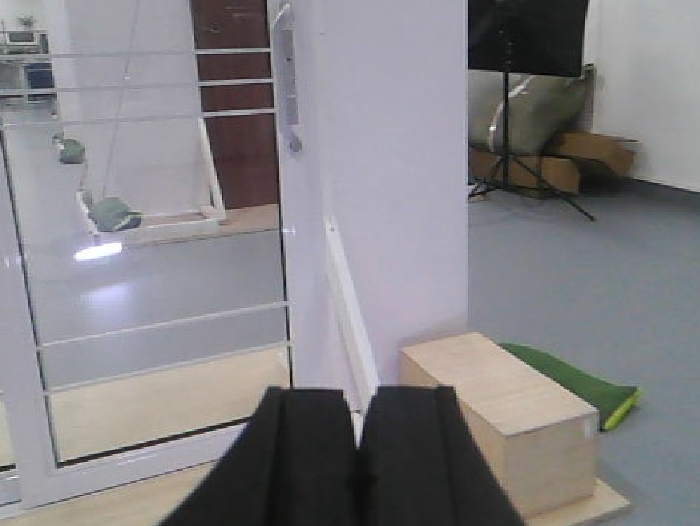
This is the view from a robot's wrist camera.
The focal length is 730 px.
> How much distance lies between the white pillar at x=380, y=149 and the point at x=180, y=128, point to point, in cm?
Approximately 49.1 cm.
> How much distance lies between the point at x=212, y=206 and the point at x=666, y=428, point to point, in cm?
Approximately 129.7 cm.
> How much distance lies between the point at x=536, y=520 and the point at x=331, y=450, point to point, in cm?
Approximately 159.4 cm.
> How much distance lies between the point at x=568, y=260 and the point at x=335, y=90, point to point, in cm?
Approximately 196.3 cm.
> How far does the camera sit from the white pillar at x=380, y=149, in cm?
About 181.5 cm from the camera.
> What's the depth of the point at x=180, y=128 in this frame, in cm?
Approximately 160.4 cm.
